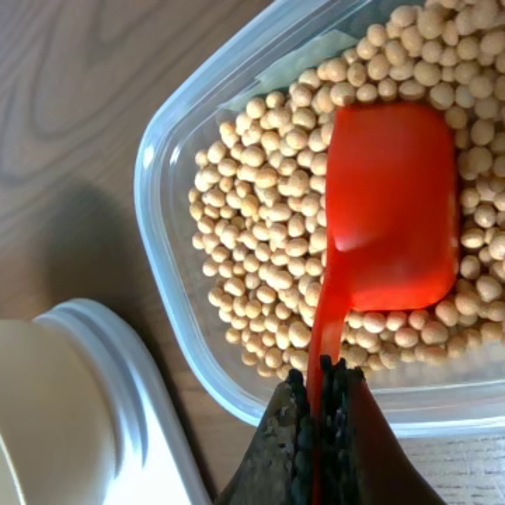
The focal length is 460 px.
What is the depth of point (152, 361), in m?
0.31
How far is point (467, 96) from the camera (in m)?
0.11
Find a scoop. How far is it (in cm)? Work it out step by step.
Location: (390, 272)
Edge pixels: (326, 255), (456, 267)
Size in pixels = √((456 - 326)² + (267 - 255)²) = 131 px
Real size ≈ 3.4 cm
Distance from the camera = focal length · real size / size in pixels = 460 · 3.4 / 131 = 11.9 cm
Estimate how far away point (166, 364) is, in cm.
30.8
